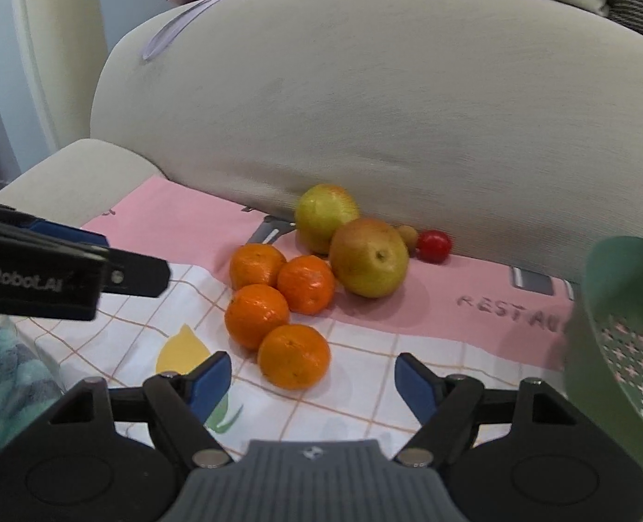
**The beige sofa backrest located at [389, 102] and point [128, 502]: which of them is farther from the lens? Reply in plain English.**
The beige sofa backrest located at [389, 102] is the more distant one.

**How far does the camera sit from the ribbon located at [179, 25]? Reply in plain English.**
The camera is 36 cm from the ribbon located at [179, 25].

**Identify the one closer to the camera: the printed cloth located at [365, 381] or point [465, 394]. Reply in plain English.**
Pretty sure it's point [465, 394].

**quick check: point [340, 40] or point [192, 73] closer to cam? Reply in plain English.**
Point [340, 40] is in front.

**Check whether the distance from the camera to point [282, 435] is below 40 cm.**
yes

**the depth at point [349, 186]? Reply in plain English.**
About 33 cm.

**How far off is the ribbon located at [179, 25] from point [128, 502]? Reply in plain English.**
Just about 50 cm.

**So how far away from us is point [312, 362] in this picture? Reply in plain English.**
20 cm from the camera.

